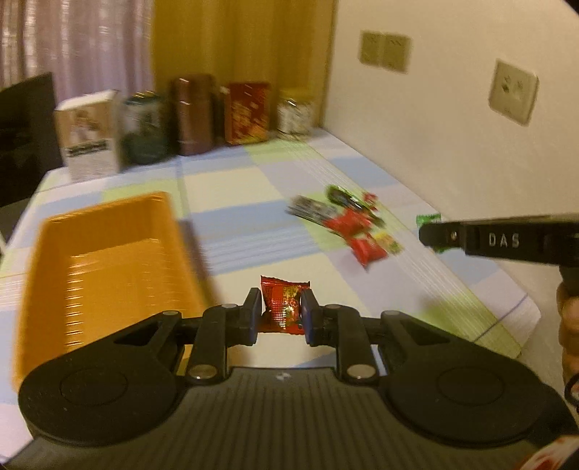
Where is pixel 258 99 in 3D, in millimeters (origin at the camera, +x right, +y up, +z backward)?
(-58, 319, -612)

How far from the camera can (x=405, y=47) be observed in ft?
1.470

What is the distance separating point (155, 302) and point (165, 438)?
11.57 inches

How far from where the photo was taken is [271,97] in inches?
28.07

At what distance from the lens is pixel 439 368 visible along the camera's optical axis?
0.182 feet

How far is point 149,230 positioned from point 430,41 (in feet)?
2.076

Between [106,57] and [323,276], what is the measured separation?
1509 mm

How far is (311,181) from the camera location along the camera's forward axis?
1.817 ft

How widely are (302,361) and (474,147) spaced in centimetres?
45.7

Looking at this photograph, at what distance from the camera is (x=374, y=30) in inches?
20.01

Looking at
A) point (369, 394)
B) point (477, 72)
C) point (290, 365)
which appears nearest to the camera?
point (369, 394)

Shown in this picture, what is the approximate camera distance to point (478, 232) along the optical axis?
0.121 meters

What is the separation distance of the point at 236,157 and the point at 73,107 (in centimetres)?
40.8

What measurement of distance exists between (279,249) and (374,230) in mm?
167

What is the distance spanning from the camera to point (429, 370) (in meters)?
0.056

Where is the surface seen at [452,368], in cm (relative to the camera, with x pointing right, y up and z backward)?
(4.5, -3.7, -5.4)

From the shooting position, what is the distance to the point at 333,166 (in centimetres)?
61.4

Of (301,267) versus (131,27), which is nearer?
(301,267)

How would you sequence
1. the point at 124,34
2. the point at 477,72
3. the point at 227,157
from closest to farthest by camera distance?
the point at 477,72 < the point at 227,157 < the point at 124,34

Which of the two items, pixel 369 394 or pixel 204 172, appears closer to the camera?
pixel 369 394

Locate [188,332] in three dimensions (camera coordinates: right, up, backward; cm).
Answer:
(-3.5, -3.8, -9.1)

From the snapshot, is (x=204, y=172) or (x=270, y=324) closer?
(x=270, y=324)

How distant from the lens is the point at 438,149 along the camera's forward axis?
0.468 m
